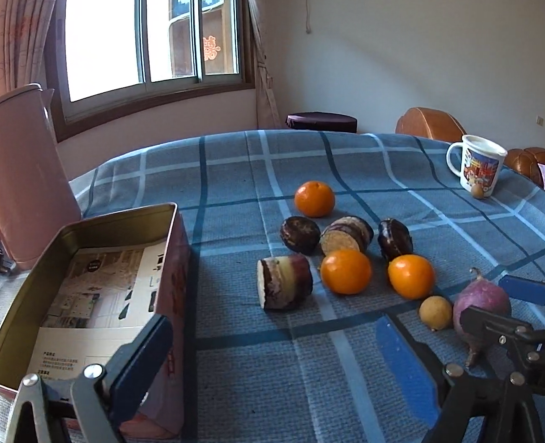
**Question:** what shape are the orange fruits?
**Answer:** Round, roughly spherical

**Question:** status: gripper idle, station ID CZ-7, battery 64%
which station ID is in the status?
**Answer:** The station ID is CZ-7.

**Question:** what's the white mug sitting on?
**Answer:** The mug is on the table covered with a blue checked cloth.

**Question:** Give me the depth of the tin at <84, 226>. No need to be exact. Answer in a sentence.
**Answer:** The tin at <84, 226> lies at roughly 23 centimeters from the camera.

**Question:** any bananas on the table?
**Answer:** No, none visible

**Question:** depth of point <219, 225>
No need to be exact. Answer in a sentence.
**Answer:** The range from the camera to point <219, 225> is 29 centimeters.

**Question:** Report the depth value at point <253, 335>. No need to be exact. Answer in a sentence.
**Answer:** Point <253, 335> appears at a camera distance of 17 centimeters.

